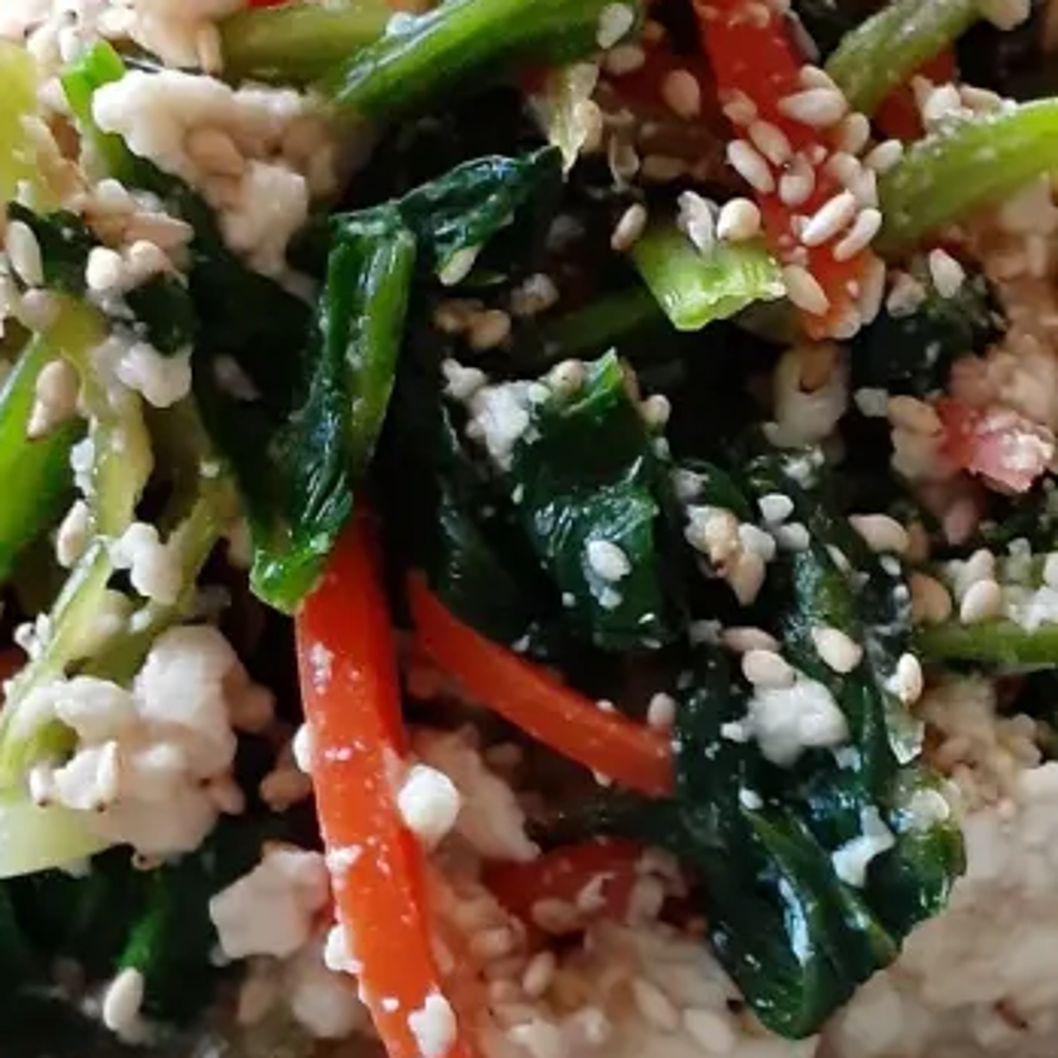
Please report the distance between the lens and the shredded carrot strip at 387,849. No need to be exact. around 0.21 meters
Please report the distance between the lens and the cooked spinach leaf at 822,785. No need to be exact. around 0.21 meters
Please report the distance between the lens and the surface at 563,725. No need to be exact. around 0.22 meters
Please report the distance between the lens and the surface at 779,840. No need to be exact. around 0.21 meters
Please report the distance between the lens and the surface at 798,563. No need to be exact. around 0.22 meters
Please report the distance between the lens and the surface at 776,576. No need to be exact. around 0.22 meters
